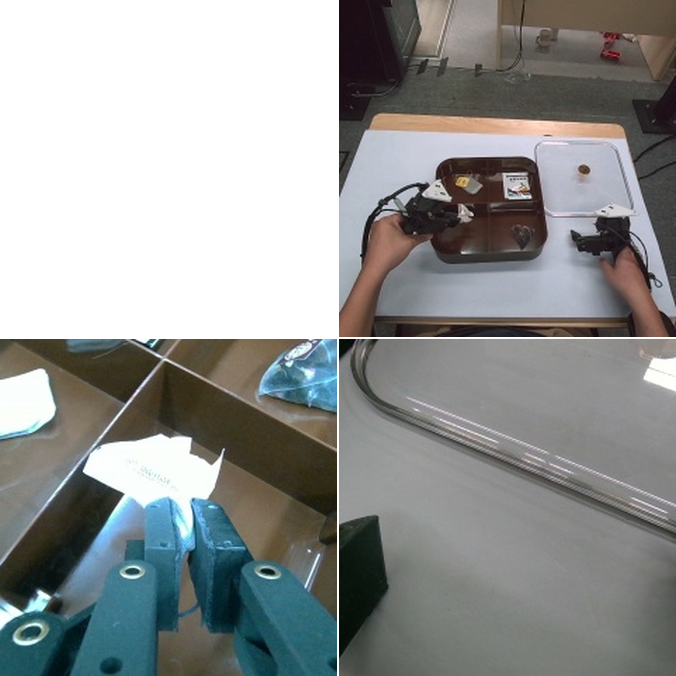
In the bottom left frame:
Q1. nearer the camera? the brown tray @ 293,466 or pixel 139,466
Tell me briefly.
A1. Pixel 139,466.

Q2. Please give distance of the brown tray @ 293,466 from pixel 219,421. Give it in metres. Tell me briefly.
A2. About 0.044 meters apart.

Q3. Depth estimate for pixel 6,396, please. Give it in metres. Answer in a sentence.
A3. It's 0.172 meters away.

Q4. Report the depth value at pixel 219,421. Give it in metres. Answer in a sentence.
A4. That's 0.159 meters.

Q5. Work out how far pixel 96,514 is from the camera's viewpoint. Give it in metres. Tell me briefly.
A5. Roughly 0.163 meters.

